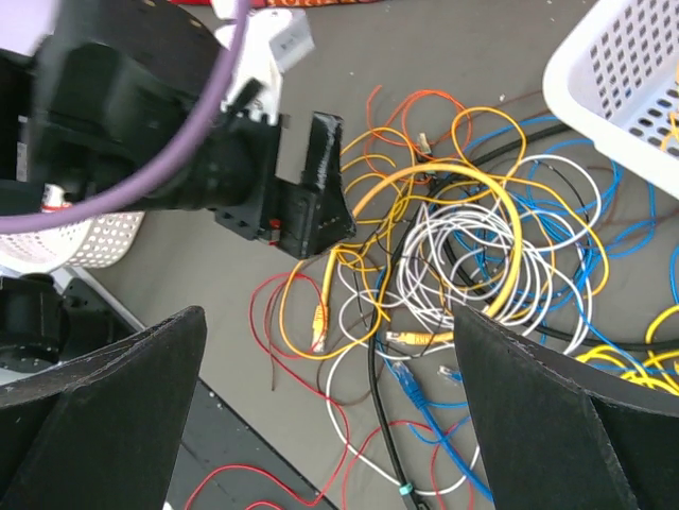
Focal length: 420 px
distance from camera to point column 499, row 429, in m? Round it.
It's about 0.11 m away.
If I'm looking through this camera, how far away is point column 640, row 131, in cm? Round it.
I'd estimate 33 cm.
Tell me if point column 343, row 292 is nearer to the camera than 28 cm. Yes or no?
no
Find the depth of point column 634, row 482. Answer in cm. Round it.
The depth is 6 cm.
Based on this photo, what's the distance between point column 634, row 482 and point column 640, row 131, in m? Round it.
~0.36 m
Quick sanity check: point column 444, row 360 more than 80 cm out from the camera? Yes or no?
no
